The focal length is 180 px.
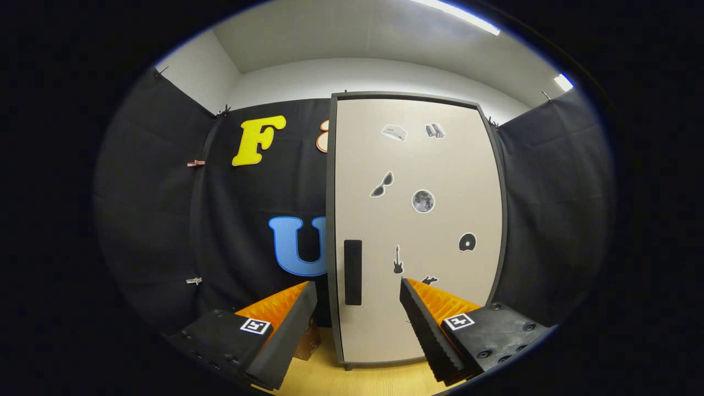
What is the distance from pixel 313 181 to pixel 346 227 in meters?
0.496

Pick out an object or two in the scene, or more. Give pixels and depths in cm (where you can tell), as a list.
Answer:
- black vertical handle [352, 272]: 28.6 cm
- tall cabinet [418, 220]: 29.7 cm
- light wooden table [352, 379]

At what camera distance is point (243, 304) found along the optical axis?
2.190 feet

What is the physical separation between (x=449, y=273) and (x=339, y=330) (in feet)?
0.839

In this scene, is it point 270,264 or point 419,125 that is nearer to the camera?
point 419,125

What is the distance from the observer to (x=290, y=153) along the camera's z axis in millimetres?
748

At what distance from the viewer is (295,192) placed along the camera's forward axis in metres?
0.728

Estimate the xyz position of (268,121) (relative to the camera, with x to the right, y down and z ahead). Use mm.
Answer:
(-465, -504, 773)

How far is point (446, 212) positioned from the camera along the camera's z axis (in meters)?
0.295

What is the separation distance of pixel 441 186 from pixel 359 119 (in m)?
0.216

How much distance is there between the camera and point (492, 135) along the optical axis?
11.79 inches

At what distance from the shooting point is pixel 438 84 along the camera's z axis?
1095 mm

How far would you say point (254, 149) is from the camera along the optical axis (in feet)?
2.472

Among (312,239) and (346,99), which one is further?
(312,239)

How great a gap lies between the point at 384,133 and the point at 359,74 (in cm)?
125.2

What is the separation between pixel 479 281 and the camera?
27.2cm

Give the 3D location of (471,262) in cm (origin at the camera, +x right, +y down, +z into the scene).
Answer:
(22.1, 12.5, 27.9)

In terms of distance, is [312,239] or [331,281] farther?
[312,239]
